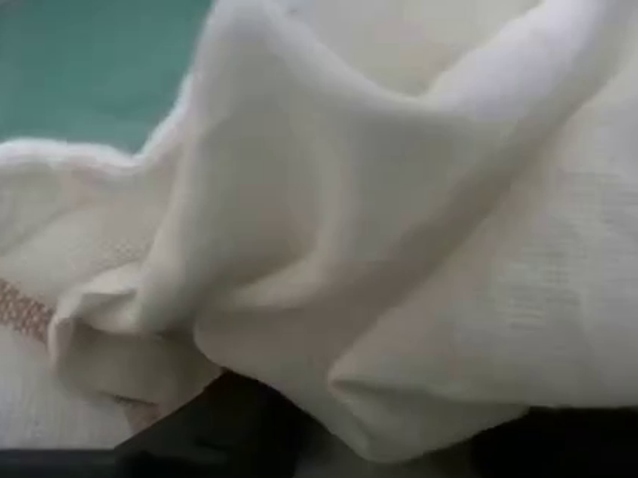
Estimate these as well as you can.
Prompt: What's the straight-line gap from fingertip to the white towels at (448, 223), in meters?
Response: 0.055

